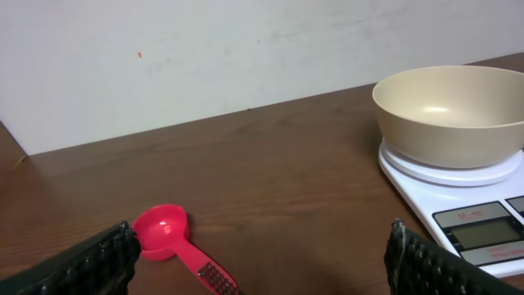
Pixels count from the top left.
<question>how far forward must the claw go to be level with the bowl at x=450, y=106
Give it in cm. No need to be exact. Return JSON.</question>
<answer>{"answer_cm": 28}</answer>
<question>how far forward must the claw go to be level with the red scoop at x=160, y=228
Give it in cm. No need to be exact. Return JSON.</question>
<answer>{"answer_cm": 17}</answer>
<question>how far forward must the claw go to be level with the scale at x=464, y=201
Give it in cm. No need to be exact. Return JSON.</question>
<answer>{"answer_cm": 14}</answer>
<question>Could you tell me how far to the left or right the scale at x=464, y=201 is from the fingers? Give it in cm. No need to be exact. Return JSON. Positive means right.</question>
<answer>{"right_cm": 20}</answer>
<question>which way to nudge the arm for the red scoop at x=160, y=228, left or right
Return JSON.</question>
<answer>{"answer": "left"}</answer>
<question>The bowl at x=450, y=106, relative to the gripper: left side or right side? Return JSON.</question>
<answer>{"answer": "right"}</answer>
